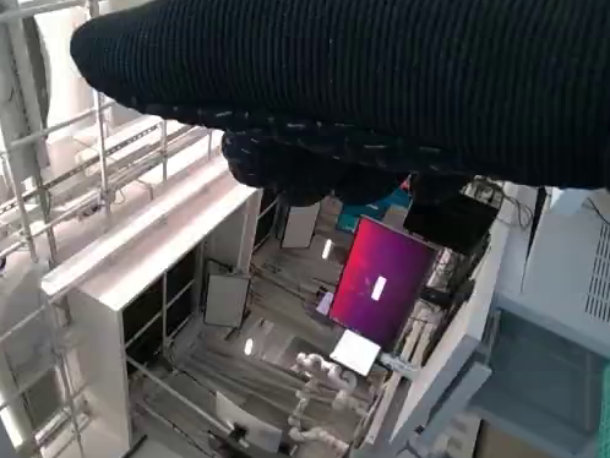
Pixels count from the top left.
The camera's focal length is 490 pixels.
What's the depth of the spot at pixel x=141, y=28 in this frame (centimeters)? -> 8.0 centimeters
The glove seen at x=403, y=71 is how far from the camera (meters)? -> 0.066 meters
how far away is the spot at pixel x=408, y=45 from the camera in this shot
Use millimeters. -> 65 millimeters
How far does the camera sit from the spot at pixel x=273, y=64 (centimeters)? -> 7.2 centimeters
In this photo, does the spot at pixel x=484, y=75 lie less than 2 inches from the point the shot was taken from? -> No
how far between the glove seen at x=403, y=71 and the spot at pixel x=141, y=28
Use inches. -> 1.7 inches
